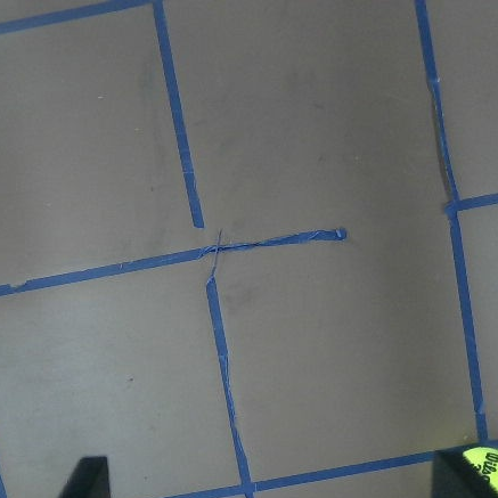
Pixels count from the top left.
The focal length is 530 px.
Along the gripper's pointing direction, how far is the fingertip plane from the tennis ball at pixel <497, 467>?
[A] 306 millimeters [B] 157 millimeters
A
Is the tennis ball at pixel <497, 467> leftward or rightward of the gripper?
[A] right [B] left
A
